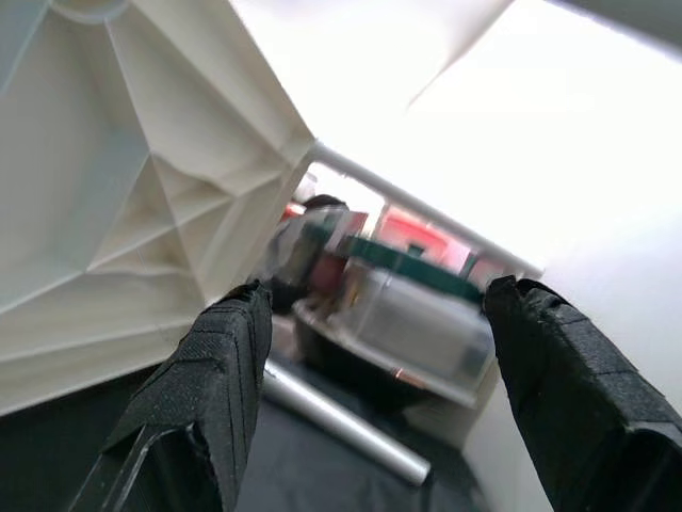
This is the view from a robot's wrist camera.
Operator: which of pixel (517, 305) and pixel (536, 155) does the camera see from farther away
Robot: Farther: pixel (536, 155)
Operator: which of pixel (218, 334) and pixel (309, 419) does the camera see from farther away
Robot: Farther: pixel (309, 419)
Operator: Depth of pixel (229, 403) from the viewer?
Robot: 2.8 inches.
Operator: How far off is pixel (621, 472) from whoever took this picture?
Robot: Pixel (621, 472) sits about 2.4 inches away.
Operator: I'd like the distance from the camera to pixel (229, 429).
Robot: 2.8 inches from the camera.
